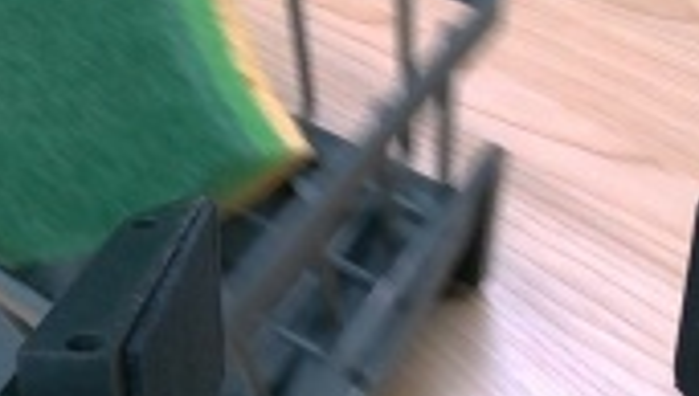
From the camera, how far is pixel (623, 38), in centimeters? 28.5
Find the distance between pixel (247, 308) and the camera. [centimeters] 10.2
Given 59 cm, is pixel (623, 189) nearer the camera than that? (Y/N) Y
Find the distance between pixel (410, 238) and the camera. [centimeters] 19.5
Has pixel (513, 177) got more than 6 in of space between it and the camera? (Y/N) Y
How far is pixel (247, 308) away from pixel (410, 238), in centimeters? 9.6
